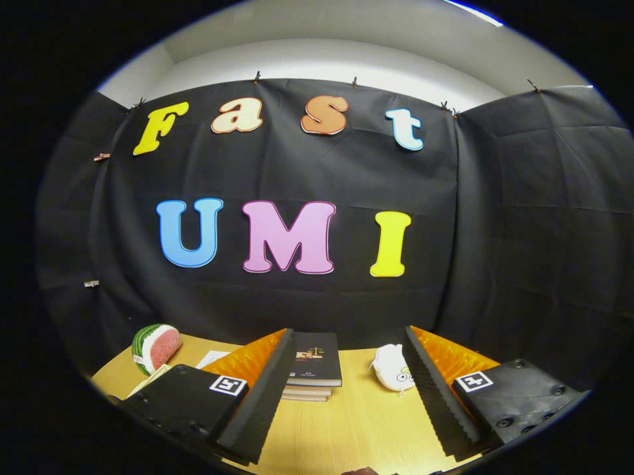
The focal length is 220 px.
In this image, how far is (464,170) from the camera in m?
0.848

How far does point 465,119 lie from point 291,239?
1.204m

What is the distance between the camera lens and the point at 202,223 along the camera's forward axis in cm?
80.9

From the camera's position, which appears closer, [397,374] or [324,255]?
[397,374]

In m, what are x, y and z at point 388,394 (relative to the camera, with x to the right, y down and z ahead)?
(0.182, 0.521, 0.436)

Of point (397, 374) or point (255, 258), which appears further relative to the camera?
point (255, 258)

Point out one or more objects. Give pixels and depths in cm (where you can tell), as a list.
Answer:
- small square black-and-white marker tag (228, 385): 6.5 cm
- wooden counter (358, 428)
- plush watermelon slice (154, 347)
- small white plush toy (392, 366): 46.4 cm

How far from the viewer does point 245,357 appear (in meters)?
0.101

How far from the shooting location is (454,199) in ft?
2.886

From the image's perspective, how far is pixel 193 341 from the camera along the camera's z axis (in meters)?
0.701

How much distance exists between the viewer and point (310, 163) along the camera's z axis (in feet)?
2.717

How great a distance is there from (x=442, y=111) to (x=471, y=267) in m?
1.002

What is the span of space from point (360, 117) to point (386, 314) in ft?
3.399

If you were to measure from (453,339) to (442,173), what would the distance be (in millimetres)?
953

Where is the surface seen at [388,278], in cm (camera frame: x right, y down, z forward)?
(30.1, 20.2, 86.8)

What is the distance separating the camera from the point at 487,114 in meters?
0.674

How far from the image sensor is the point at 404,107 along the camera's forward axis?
2.800 feet
